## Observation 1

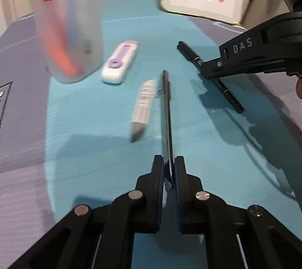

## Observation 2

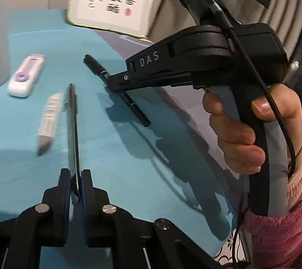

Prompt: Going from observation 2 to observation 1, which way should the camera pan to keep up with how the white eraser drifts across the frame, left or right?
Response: right

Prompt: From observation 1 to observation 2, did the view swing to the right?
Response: yes

